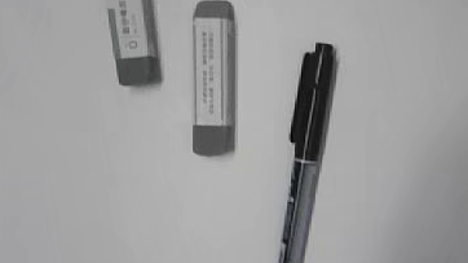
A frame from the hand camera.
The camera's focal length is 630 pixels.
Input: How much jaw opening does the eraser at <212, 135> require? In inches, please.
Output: Probably around 0.7 inches.
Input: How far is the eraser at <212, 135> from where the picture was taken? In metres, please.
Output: It's roughly 0.272 metres from the lens.
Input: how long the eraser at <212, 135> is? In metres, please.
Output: It's about 0.065 metres long.
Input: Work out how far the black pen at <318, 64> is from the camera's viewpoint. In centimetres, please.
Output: Estimated at 26.4 centimetres.
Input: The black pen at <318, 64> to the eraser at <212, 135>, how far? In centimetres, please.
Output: I get 5.4 centimetres.
